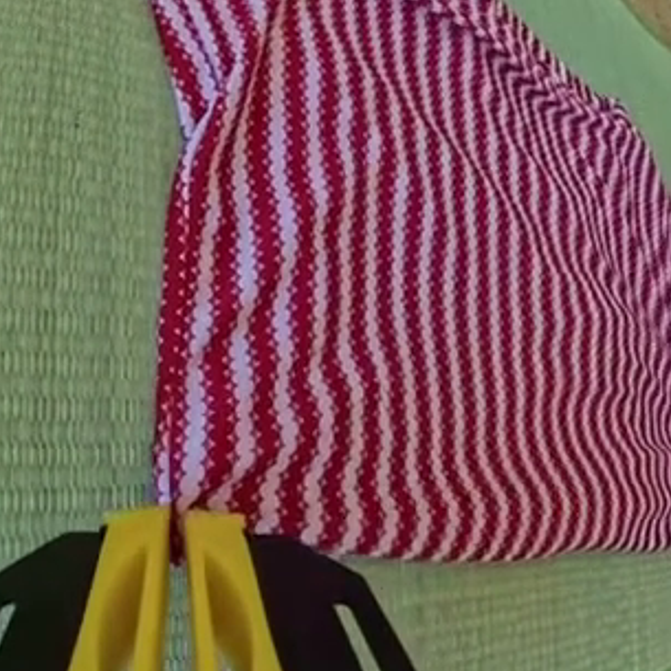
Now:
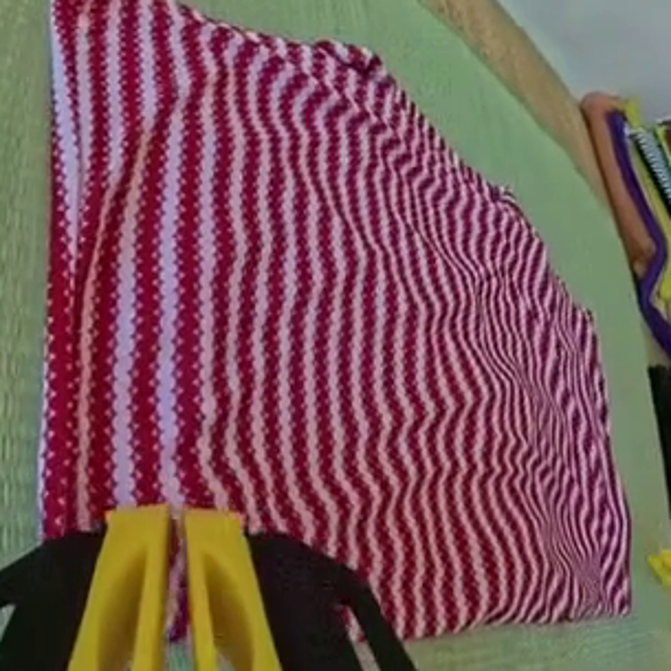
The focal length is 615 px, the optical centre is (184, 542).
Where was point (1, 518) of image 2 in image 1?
[127, 477]
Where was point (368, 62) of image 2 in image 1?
out of view
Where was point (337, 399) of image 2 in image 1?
[449, 337]
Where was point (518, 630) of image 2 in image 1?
[619, 560]
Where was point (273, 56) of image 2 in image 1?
out of view
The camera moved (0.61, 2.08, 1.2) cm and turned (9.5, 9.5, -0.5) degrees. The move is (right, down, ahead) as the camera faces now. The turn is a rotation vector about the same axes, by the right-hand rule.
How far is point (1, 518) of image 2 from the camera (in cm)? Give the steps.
Same point in image 1: (127, 477)
Lens distortion: small
Corrected for the turn = (127, 477) rotated by (-9.5, -9.5, 0.5) degrees = (22, 578)
Parallax in y = 578 - 518 = 60 px
Pixels from centre = 578 - 542 = 36 px
Depth = (focal length * move down - pixels from centre * move ahead) / parallax = (615 * 2.08 - 36 * 1.2) / 60 = (1279.2 - 43.2) / 60 = 1236 / 60 = 20.6 cm
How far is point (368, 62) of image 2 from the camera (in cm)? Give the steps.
Same point in image 1: out of view, so can't triangulate
Depth ≈ 34.4 cm
